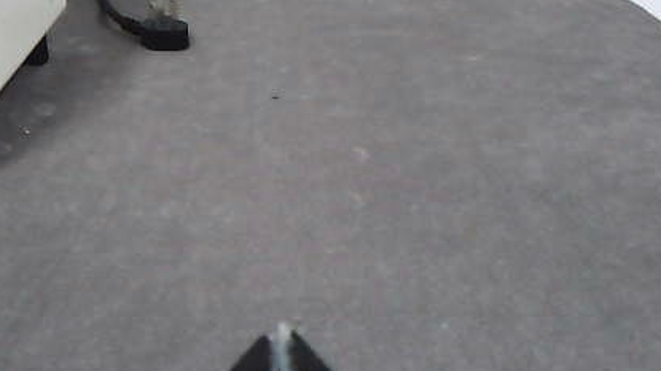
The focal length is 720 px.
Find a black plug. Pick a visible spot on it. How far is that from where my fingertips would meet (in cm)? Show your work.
Where the fingertips would meet: pixel (284, 351), depth ≈ 13.4 cm
Black plug: pixel (164, 31), depth ≈ 54.2 cm
Ahead = object depth - fingertip depth = 54.2 - 13.4 = 40.8 cm
Right of the fingertips ≈ -9.1 cm
Down from the fingertips ≈ -16.3 cm
Straight-line distance = sqrt(ahead^2 + right^2 + down^2) = sqrt(40.8^2 + (-9.1)^2 + (-16.3)^2) = 44.9 cm
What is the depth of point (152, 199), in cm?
37.7
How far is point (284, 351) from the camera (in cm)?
12.0
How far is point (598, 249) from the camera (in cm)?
36.5
